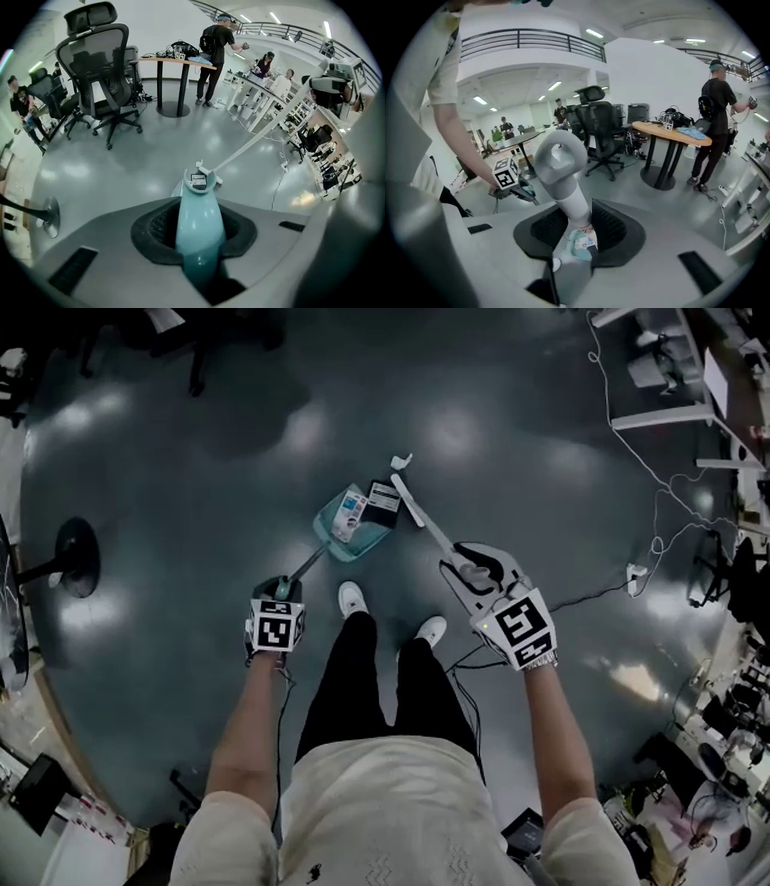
Operator: Quick one: depth of the spot at pixel (x=654, y=205) in cm? Roughly is fine.
Robot: 79
Operator: Quick one: depth of the spot at pixel (x=595, y=105) in cm? Roughly is fine.
Robot: 84
Operator: Quick one: depth of the spot at pixel (x=623, y=176) in cm? Roughly is fine.
Robot: 132
Operator: Quick one: depth of the spot at pixel (x=585, y=123) in cm? Roughly is fine.
Robot: 116
Operator: Quick one: depth of the spot at pixel (x=519, y=201) in cm? Roughly is fine.
Robot: 114
Operator: Quick one: depth of the spot at pixel (x=646, y=151) in cm? Roughly is fine.
Robot: 191
Operator: what is distance of the spot at pixel (x=587, y=167) to the camera
Measure in cm. Roughly is fine.
Robot: 170
Operator: What is the Euclidean distance between the spot at pixel (x=595, y=105) and the spot at pixel (x=646, y=151) in cm? Roughly is fine.
Robot: 188
